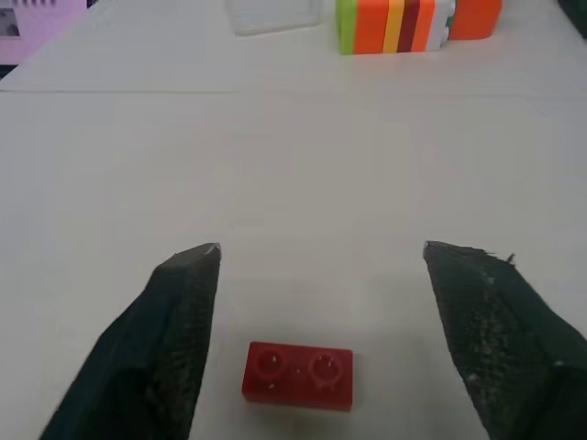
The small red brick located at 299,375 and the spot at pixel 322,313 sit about 2.4 centimetres from each other.
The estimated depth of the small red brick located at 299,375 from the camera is 11.1 centimetres.
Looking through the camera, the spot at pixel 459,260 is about 8.4 centimetres away.
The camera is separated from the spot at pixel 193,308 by 7.6 centimetres.
